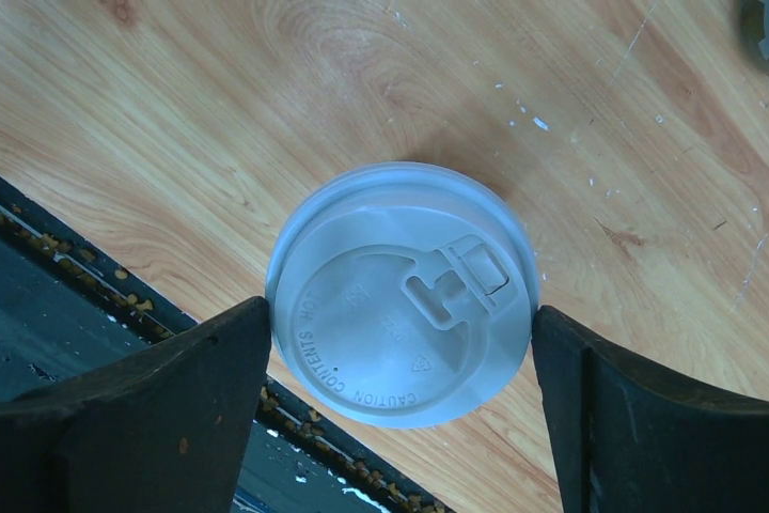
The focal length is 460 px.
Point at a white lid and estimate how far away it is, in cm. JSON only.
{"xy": [403, 288], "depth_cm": 13.3}
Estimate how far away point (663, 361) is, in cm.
26.1
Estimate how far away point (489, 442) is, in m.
0.290
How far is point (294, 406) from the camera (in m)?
0.305
